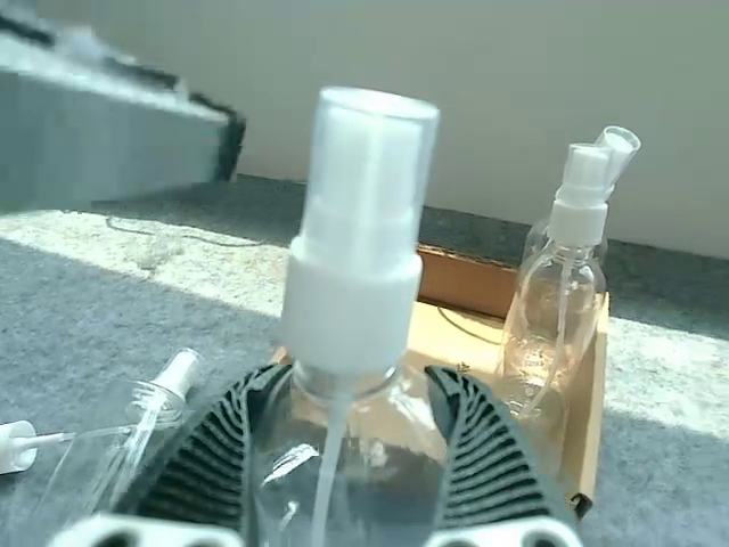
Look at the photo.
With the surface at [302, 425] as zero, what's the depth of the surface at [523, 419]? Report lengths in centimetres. Roughly 17.2 cm.
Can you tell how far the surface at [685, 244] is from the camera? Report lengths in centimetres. It's about 42.1 cm away.
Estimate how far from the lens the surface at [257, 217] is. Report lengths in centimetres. 45.2 cm or so.
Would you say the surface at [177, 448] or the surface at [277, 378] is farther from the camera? The surface at [277, 378] lies farther out.
